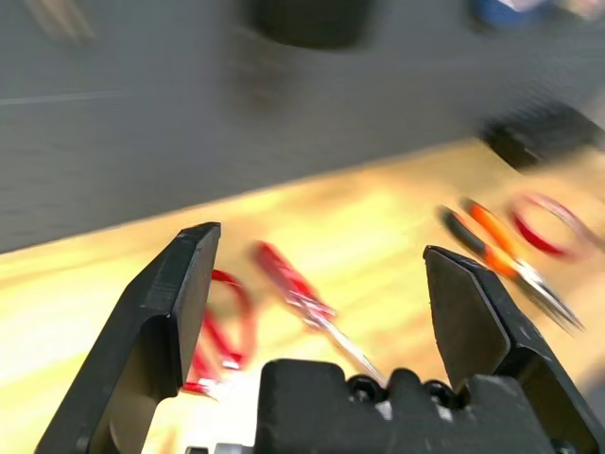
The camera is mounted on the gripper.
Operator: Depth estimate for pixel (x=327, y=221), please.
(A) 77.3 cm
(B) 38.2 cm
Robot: (B)
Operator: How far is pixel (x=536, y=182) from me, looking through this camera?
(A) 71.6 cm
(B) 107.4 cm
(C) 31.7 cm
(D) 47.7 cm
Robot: (D)
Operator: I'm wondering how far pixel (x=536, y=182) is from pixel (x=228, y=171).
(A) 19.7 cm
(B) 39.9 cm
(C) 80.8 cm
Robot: (B)
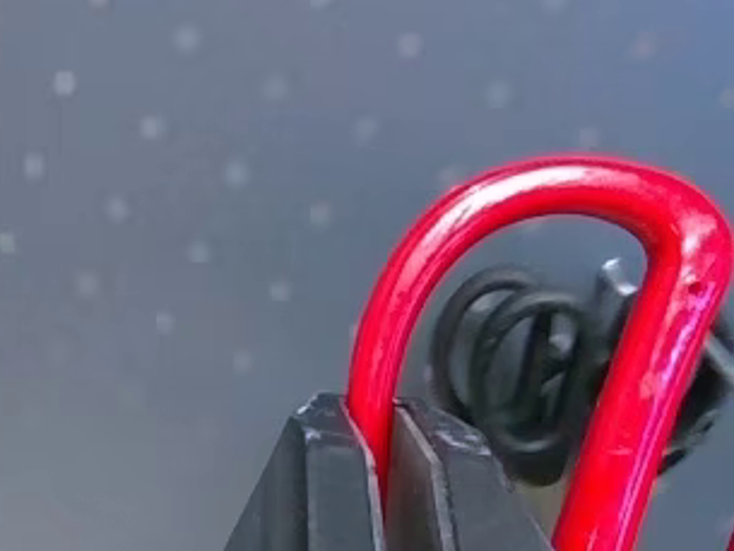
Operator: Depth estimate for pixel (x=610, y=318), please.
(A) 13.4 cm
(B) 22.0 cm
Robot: (B)
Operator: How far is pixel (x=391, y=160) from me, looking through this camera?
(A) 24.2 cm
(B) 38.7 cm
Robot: (A)
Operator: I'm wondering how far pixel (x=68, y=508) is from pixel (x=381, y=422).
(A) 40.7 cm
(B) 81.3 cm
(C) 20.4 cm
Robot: (C)
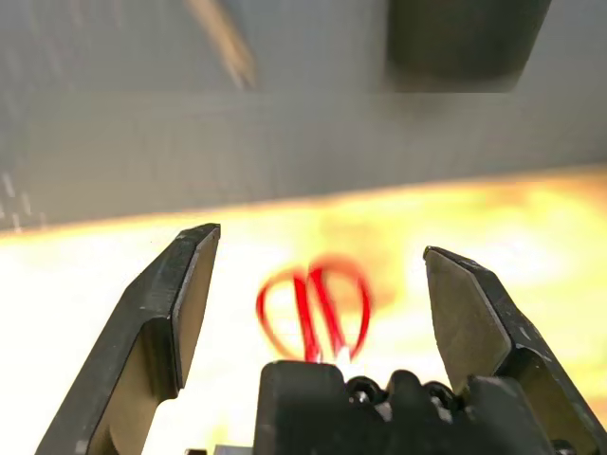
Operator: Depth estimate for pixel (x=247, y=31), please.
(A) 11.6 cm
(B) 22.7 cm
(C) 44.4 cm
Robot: (B)
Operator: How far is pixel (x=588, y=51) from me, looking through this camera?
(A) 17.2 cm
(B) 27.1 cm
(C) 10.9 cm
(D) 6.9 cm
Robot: (B)
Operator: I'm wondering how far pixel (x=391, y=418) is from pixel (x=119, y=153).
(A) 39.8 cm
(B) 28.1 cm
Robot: (B)
